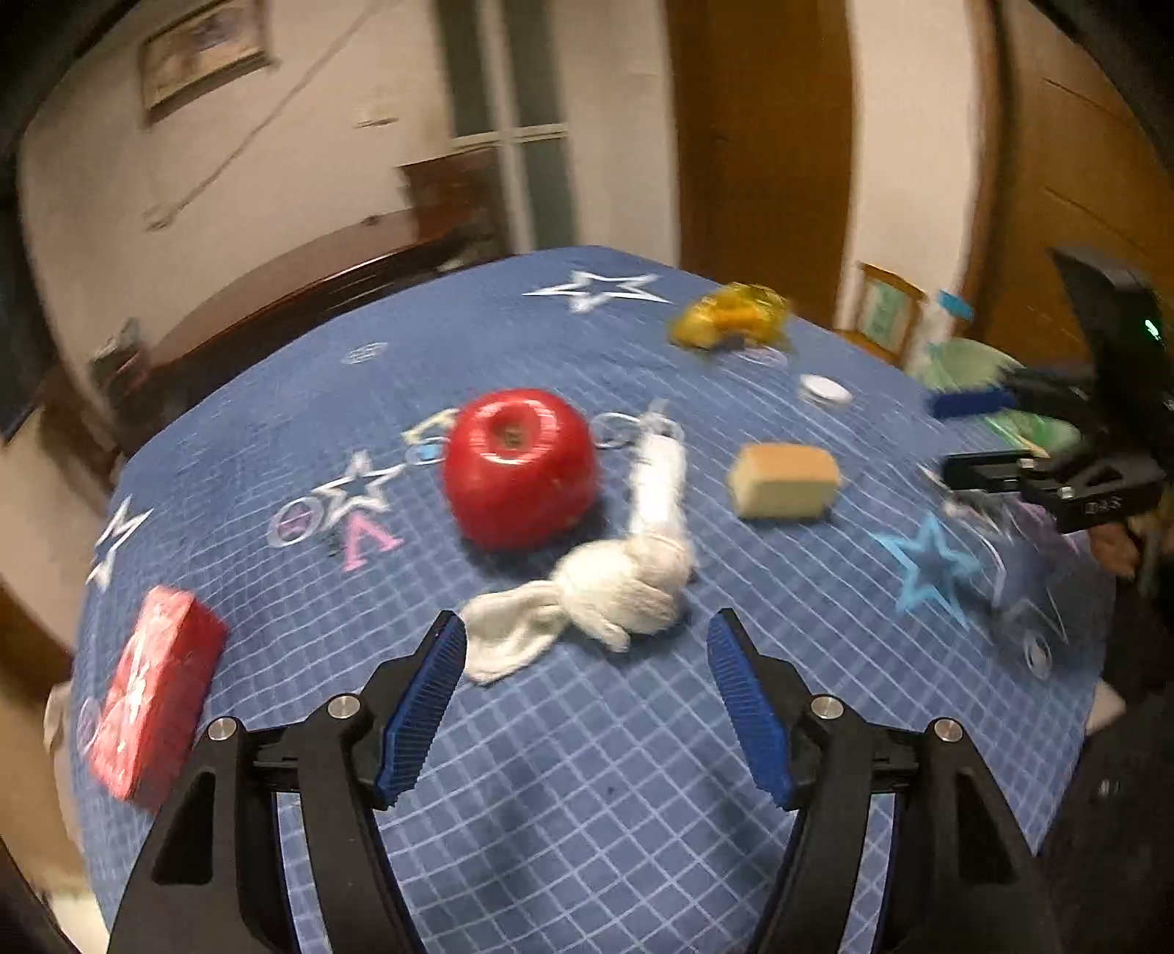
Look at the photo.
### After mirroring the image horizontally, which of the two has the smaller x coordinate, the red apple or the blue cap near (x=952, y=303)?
the blue cap

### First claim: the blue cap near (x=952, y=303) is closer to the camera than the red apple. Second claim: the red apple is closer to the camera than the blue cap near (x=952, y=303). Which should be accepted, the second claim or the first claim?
the second claim

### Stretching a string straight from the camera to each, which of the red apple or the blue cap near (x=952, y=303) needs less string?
the red apple

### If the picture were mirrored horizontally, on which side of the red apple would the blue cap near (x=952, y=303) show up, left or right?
left

